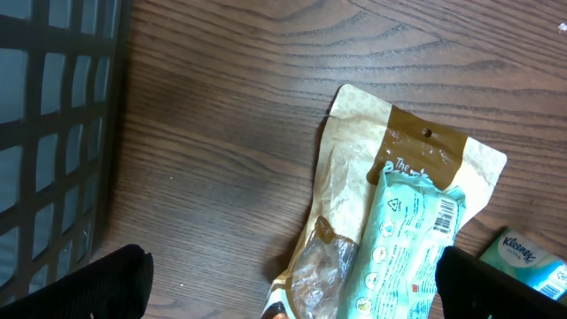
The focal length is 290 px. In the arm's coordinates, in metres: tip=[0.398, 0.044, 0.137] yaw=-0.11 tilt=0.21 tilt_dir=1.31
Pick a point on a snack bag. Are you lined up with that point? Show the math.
Snack bag: pixel (378, 138)
Where the gripper would land: (278, 157)
Error right in the picture ≈ 0.074 m
Error up in the picture ≈ 0.019 m
Picture right, in the arm's axes = (cos(yaw), sin(yaw)) = (cos(-0.11), sin(-0.11)) = (0.994, -0.110)
Picture up, in the arm's axes = (-sin(yaw), cos(yaw)) = (0.110, 0.994)
Move = error right · picture right + error up · picture up = 0.074 · (0.994, -0.110) + 0.019 · (0.110, 0.994) = (0.076, 0.011) m
New position = tip + move = (0.398, 0.044) + (0.076, 0.011) = (0.474, 0.055) m
Distance to move = √(0.076² + 0.011²) = 0.077 m
Lined up (within 0.02 m)? 0.077 ≥ 0.02, so no
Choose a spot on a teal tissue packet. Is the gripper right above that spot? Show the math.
Teal tissue packet: pixel (416, 213)
Where the gripper would land: (278, 157)
Error right in the picture ≈ 0.099 m
Error up in the picture ≈ -0.030 m
Picture right, in the arm's axes = (cos(yaw), sin(yaw)) = (cos(-0.11), sin(-0.11)) = (0.994, -0.110)
Picture up, in the arm's axes = (-sin(yaw), cos(yaw)) = (0.110, 0.994)
Move = error right · picture right + error up · picture up = 0.099 · (0.994, -0.110) + (-0.030) · (0.110, 0.994) = (0.095, -0.041) m
New position = tip + move = (0.398, 0.044) + (0.095, -0.041) = (0.493, 0.003) m
Distance to move = √(0.095² + (-0.041)²) = 0.103 m
Lined up (within 0.02 m)? 0.103 ≥ 0.02, so no
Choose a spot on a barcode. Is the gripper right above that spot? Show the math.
Barcode: pixel (446, 216)
Where the gripper would land: (278, 157)
Error right in the picture ≈ 0.125 m
Error up in the picture ≈ -0.036 m
Picture right, in the arm's axes = (cos(yaw), sin(yaw)) = (cos(-0.11), sin(-0.11)) = (0.994, -0.110)
Picture up, in the arm's axes = (-sin(yaw), cos(yaw)) = (0.110, 0.994)
Move = error right · picture right + error up · picture up = 0.125 · (0.994, -0.110) + (-0.036) · (0.110, 0.994) = (0.120, -0.050) m
New position = tip + move = (0.398, 0.044) + (0.120, -0.050) = (0.518, -0.006) m
Distance to move = √(0.120² + (-0.050)²) = 0.130 m
Lined up (within 0.02 m)? 0.130 ≥ 0.02, so no
